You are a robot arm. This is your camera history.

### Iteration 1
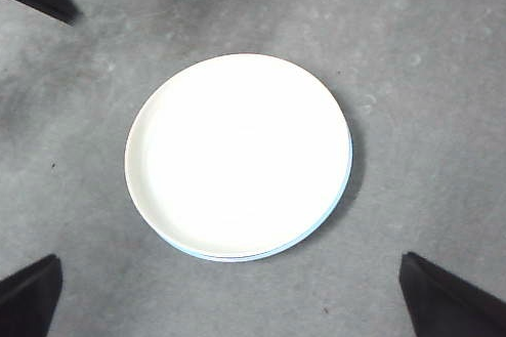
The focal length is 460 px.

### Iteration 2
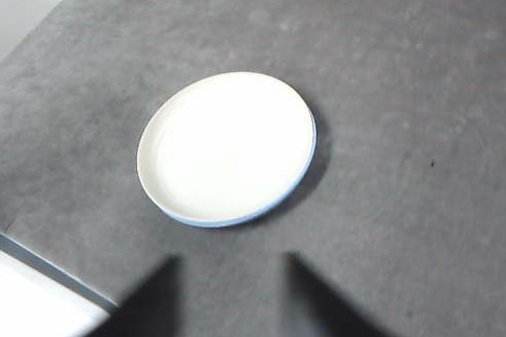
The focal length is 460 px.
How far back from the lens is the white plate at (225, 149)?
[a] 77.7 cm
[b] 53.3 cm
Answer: [b] 53.3 cm
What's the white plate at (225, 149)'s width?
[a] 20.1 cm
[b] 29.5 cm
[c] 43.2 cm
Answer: [a] 20.1 cm
